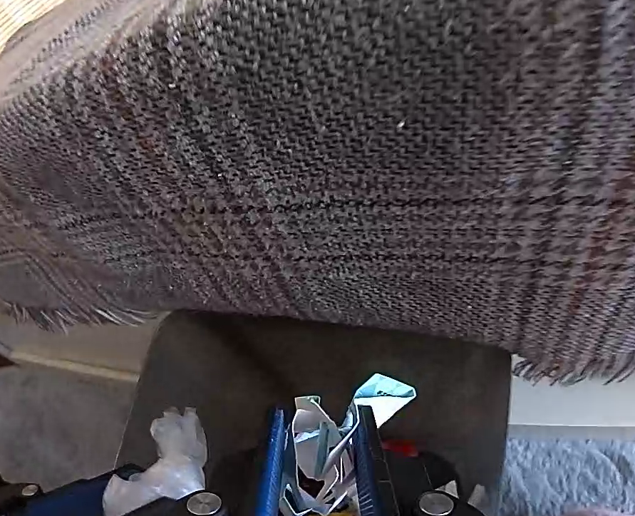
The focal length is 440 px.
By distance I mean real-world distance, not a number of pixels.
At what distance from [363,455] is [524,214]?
0.072 metres

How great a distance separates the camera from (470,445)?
0.501 feet

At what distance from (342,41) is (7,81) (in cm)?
18.0

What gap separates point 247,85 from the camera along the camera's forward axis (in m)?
0.090

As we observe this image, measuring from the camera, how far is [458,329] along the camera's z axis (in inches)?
6.27

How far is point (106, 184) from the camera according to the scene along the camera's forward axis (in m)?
0.129

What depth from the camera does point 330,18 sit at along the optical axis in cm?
7.5

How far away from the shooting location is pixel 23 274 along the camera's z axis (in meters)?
0.212

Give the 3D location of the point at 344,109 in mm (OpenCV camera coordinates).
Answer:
(6, -32, 91)

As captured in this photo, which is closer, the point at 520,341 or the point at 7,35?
the point at 520,341

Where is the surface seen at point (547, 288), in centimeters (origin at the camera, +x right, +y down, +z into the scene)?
(7.2, 0.8, 12.4)

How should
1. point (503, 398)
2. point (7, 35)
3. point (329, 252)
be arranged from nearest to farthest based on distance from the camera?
point (329, 252), point (503, 398), point (7, 35)

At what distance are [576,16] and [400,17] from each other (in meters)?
0.032

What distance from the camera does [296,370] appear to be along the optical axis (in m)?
0.197

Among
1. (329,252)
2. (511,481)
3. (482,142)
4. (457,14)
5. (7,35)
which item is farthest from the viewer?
(7,35)

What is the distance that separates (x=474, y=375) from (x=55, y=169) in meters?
0.175

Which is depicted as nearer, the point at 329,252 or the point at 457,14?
the point at 457,14

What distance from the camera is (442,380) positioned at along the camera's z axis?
6.76 inches

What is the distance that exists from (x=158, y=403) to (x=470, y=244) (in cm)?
17.9

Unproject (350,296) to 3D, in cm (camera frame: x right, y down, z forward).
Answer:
(1.2, 1.4, 15.8)

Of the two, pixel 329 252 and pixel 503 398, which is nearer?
pixel 329 252

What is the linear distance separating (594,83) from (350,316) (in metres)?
0.127

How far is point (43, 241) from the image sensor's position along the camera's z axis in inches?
6.84
